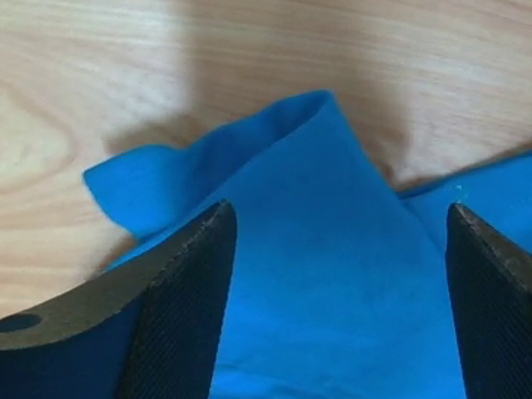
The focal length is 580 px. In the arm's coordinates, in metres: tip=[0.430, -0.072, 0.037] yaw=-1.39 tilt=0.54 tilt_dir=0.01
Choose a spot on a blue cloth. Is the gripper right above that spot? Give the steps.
Blue cloth: at (338, 387)
Spot straight below the gripper: (333, 195)
Gap right in the picture ≈ 0.002 m
Gap up in the picture ≈ -0.075 m
Picture right, in the arm's axes = (cos(yaw), sin(yaw)) = (cos(-1.39), sin(-1.39)) = (0.180, -0.984)
Picture up, in the arm's axes = (-sin(yaw), cos(yaw)) = (0.984, 0.180)
Move = gap right × picture right + gap up × picture up = 0.002 × (0.180, -0.984) + (-0.075) × (0.984, 0.180) = (-0.073, -0.015) m
New position = tip + move = (0.430, -0.072) + (-0.073, -0.015) = (0.357, -0.087) m
Distance to move = √((-0.073)² + (-0.015)²) = 0.075 m
Lined up (within 0.02 m)? 0.075 ≥ 0.02, so no
